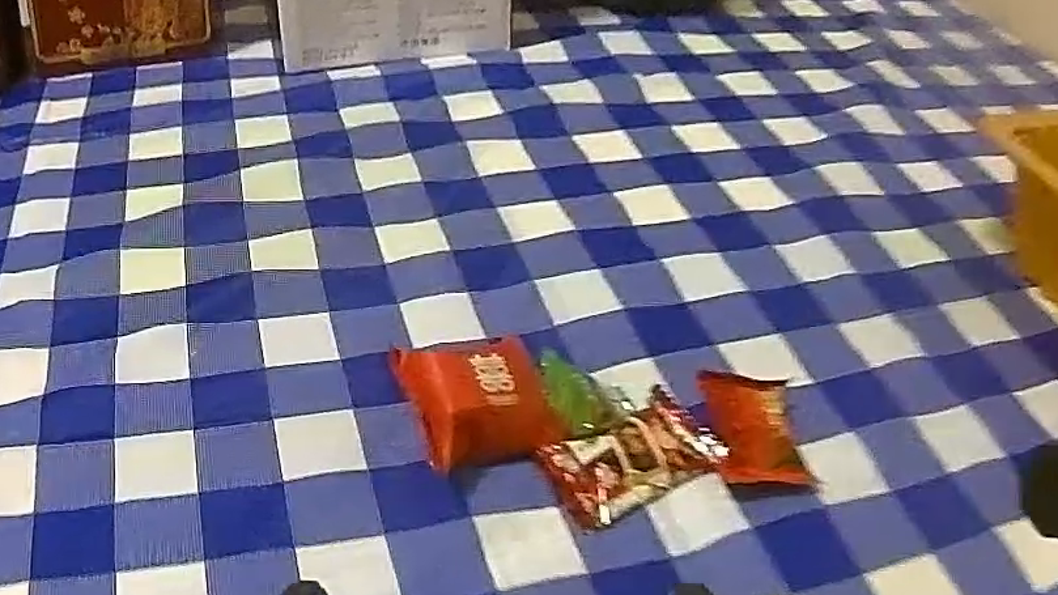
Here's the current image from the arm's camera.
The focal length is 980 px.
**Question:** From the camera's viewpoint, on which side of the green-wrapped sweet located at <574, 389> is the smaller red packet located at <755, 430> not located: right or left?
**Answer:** left

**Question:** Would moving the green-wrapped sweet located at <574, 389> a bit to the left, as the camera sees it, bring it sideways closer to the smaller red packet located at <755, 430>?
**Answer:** no

